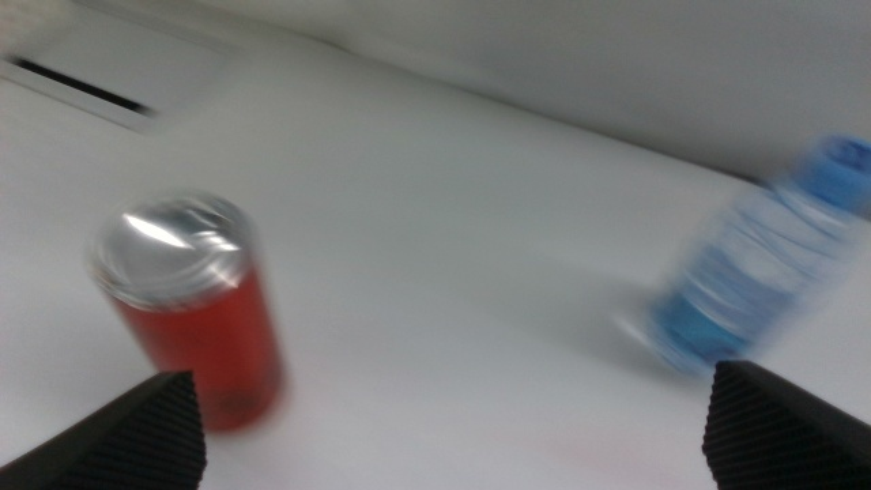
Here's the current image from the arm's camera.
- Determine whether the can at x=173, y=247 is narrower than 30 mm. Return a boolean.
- false
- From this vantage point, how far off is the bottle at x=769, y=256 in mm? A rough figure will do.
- 304 mm
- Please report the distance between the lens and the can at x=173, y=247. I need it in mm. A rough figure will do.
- 246 mm
